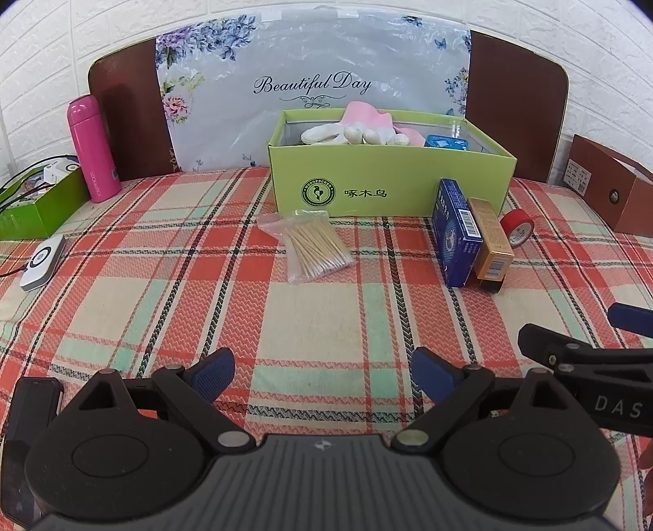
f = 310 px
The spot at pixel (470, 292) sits 25.1 cm from the camera.
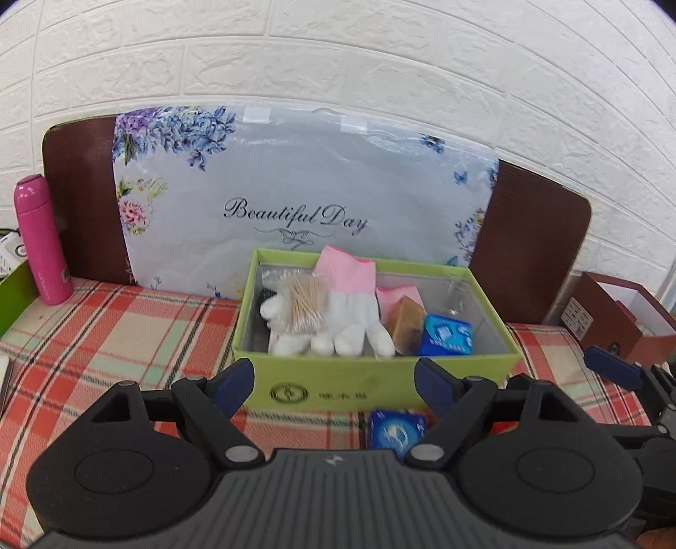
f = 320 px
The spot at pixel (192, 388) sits 8.6 cm from the camera.
